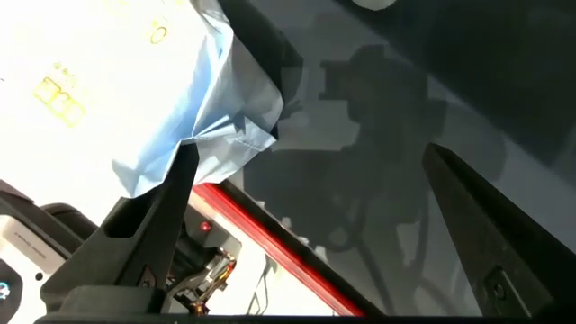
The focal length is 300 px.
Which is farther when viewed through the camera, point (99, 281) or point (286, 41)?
point (286, 41)

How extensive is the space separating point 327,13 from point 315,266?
0.166m

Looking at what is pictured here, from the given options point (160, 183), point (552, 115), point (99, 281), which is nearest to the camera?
point (99, 281)

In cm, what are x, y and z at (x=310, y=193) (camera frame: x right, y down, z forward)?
(1.5, 2.0, 19.2)

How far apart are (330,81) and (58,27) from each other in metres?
0.143

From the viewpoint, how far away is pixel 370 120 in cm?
19.1

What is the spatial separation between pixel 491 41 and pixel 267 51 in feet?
0.470

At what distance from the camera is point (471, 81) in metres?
0.187

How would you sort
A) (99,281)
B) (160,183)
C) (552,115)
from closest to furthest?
(99,281) → (160,183) → (552,115)

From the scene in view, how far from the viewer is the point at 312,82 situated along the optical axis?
0.195 metres

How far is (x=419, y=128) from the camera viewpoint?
0.619 ft

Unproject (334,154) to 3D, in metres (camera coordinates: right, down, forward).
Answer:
(0.030, -0.005, 0.192)

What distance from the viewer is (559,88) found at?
18.3cm

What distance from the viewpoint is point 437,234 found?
0.607 feet

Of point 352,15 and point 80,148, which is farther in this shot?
point 352,15

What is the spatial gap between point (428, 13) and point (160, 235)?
7.99 inches

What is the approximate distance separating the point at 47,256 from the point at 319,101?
0.322 m

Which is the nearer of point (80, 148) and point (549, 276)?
point (549, 276)

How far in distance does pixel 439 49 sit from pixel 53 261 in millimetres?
397

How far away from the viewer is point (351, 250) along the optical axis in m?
0.189

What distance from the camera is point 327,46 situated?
0.195m

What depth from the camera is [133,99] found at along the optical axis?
0.290 ft

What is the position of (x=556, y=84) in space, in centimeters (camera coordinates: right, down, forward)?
(16.7, -4.9, 18.4)
